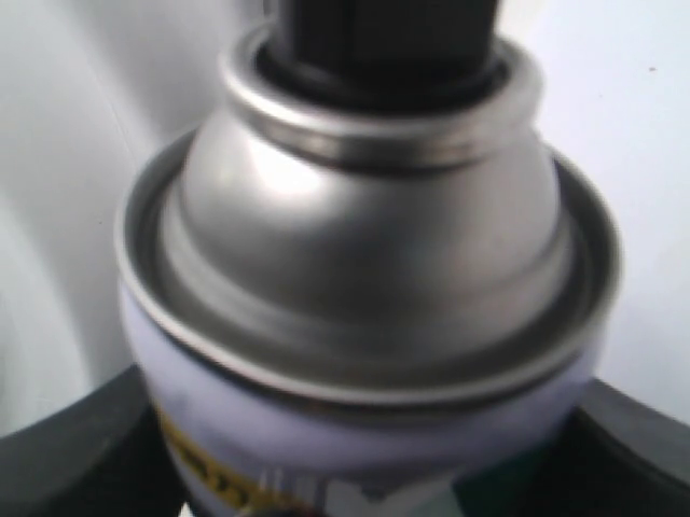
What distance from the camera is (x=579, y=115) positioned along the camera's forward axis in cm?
17.9

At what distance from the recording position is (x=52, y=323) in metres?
0.814

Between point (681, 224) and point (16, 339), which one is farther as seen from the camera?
point (16, 339)

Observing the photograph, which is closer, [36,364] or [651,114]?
[651,114]

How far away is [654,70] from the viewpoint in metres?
0.158

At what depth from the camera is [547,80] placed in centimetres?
19.3

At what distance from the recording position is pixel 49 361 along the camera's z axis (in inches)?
32.00

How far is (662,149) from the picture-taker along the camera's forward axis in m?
0.153

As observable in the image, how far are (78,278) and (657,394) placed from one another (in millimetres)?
829

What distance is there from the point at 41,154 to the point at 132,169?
10.7 cm

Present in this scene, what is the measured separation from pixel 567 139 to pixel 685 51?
42mm

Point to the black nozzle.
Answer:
[377,37]

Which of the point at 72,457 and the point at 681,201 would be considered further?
the point at 681,201

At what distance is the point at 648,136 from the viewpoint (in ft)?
0.516

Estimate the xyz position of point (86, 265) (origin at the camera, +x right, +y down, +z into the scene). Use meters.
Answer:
(-0.386, 0.046, 0.805)

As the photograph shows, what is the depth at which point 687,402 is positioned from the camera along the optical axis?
0.139m

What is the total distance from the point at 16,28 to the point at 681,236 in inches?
26.54

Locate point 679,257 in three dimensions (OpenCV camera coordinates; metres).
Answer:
(0.091, 0.006, 0.145)
